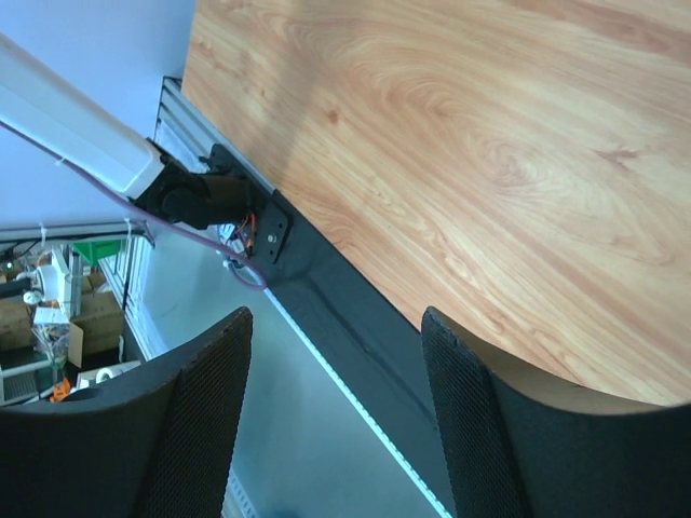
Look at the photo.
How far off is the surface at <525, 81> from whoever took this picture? 28.8 centimeters.
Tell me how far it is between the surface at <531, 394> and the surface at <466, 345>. 3.1 centimeters.
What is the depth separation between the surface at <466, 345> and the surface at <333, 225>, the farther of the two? 34.9 centimeters.
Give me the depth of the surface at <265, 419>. 59.5 centimeters.
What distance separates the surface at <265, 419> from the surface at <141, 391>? 56.7 centimeters.
